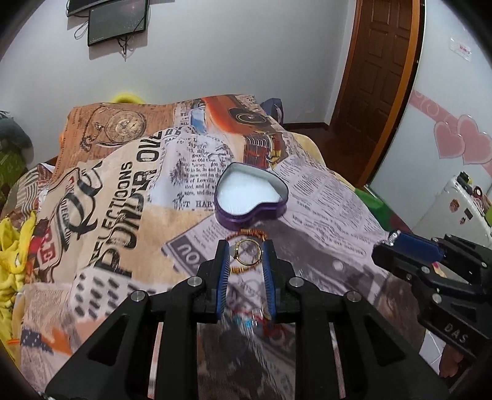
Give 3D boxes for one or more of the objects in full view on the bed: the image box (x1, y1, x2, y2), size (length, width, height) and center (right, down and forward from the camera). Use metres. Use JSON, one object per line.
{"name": "purple heart-shaped tin", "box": [214, 162, 289, 231], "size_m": [0.091, 0.086, 0.018], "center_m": [0.009, -0.001, 0.253]}

